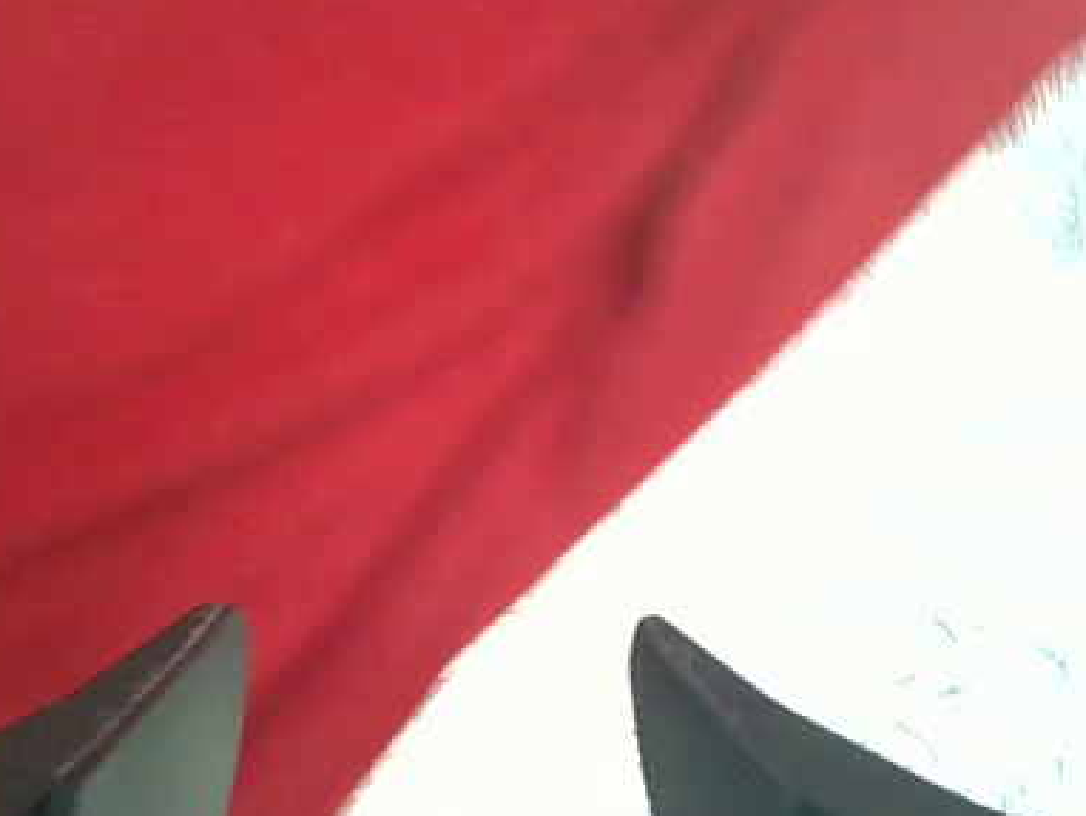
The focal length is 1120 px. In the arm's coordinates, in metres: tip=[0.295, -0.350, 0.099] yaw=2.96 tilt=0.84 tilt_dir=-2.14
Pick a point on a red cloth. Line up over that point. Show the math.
Red cloth: at (103, 220)
Spot straight below the gripper: (278, 545)
Gap right in the image ≈ -0.033 m
Gap up in the image ≈ 0.062 m
Image right, in the arm's axes = (cos(yaw), sin(yaw)) = (cos(2.96), sin(2.96)) = (-0.984, 0.181)
Image up, in the arm's axes = (-sin(yaw), cos(yaw)) = (-0.181, -0.984)
Move = gap right · image right + gap up · image up = -0.033 · (-0.984, 0.181) + 0.062 · (-0.181, -0.984) = (0.021, -0.067) m
New position = tip + move = (0.295, -0.350) + (0.021, -0.067) = (0.316, -0.417) m
Distance to move = √(0.021² + (-0.067)²) = 0.070 m
Already lined up (within 0.02 m)? 0.070 ≥ 0.02, so no
